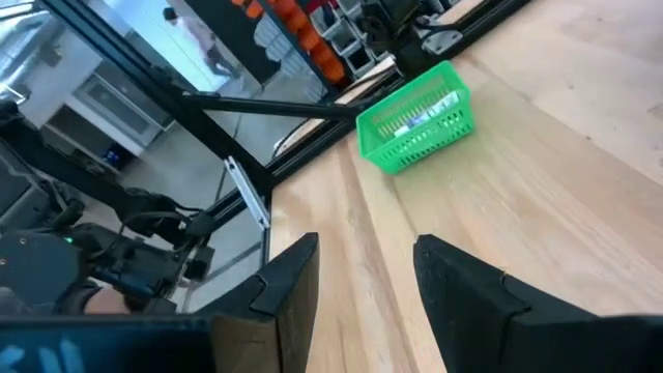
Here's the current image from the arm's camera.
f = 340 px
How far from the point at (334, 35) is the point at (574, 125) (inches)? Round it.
roughly 78 in

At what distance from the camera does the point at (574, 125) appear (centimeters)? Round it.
roughly 33 cm

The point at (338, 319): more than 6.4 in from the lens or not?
yes

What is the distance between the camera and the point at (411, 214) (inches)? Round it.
roughly 16 in

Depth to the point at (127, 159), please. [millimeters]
roughly 4893 mm

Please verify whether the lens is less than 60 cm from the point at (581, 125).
yes

